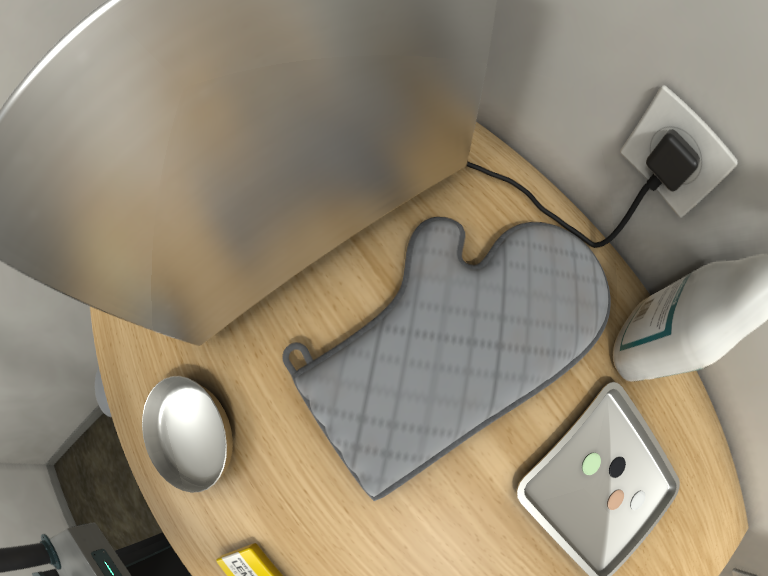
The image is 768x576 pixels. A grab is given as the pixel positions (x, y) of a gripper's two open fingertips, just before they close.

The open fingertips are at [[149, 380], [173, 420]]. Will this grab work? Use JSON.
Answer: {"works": true}

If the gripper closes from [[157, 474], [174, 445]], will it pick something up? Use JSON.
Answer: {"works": true}

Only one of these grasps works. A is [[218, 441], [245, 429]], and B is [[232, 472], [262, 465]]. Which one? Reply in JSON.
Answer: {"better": "A", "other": "finger_hits_object"}

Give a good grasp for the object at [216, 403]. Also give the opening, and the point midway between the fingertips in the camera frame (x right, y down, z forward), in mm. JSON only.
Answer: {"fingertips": [[220, 434], [246, 433]], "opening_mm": 30, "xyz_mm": [-136, 132, 220]}

